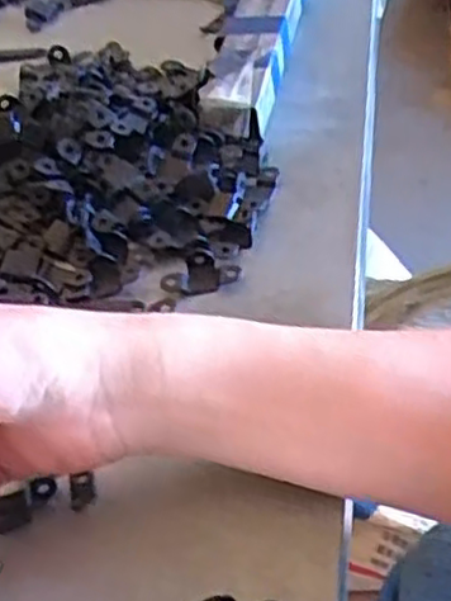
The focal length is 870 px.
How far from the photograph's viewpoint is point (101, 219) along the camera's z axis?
0.399 meters

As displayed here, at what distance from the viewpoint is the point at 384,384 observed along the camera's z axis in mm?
272

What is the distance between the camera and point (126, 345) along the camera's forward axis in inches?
10.44

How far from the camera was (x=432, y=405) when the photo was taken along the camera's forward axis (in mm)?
272

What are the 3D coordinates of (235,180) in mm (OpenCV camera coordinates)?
(5, -55, 410)

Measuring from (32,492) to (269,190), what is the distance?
17.5 cm

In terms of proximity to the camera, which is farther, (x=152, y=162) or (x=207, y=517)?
(x=152, y=162)

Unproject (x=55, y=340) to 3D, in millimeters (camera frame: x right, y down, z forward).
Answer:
(-50, 12, 260)

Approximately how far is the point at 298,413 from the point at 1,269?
0.575 feet

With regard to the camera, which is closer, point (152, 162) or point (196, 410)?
point (196, 410)

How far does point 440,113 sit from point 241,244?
62.21 inches

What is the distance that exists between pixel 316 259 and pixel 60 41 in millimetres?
245

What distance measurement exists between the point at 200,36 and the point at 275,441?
309 millimetres

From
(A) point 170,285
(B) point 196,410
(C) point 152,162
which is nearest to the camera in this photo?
(B) point 196,410

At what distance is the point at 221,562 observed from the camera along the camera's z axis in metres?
0.283

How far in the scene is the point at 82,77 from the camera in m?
0.467

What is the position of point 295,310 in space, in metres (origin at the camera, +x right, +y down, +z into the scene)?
(0.030, 0.004, 0.362)

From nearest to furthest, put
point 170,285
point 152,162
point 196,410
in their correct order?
point 196,410 < point 170,285 < point 152,162

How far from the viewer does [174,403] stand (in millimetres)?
271

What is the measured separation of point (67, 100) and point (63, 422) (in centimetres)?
22.0

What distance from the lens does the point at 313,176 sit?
1.360ft

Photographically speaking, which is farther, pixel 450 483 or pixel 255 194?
pixel 255 194

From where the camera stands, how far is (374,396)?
0.270m
